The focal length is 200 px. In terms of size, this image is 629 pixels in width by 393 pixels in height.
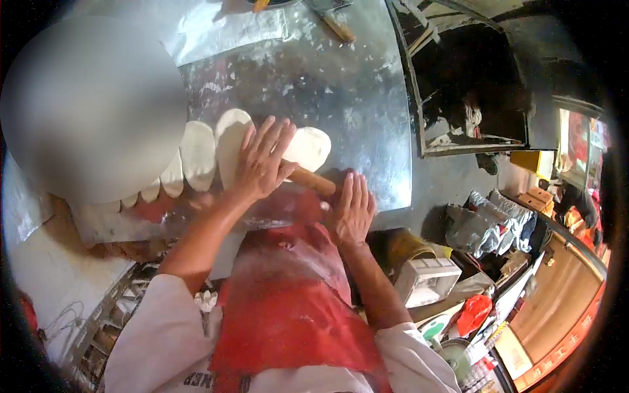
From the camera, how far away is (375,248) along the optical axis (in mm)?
1387

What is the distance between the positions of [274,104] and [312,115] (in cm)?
8.4

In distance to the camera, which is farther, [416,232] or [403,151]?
[416,232]

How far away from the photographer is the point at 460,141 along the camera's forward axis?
64.0cm

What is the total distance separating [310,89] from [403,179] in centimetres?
30.6

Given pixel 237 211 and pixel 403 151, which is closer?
pixel 237 211

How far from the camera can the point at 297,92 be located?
0.384 meters

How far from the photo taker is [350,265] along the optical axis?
44.8 centimetres

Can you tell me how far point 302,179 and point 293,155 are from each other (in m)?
0.054

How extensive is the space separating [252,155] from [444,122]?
126.7 centimetres

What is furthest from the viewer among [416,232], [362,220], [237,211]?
[416,232]

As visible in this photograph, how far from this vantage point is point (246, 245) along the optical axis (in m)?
0.664

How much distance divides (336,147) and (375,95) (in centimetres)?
15.5

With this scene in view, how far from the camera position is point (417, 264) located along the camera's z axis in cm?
98.1

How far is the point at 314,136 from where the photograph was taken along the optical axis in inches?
15.91

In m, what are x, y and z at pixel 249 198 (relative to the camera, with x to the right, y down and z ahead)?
(-0.116, -0.002, 0.381)

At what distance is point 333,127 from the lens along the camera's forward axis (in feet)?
1.370

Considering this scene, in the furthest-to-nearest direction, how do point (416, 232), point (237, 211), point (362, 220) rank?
1. point (416, 232)
2. point (362, 220)
3. point (237, 211)

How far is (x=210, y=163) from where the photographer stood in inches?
15.72

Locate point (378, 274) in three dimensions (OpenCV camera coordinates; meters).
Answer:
(0.148, 0.160, 0.393)

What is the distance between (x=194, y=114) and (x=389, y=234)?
4.428ft

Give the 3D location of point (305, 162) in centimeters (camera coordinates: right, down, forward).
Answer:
(-0.9, -7.8, 42.1)
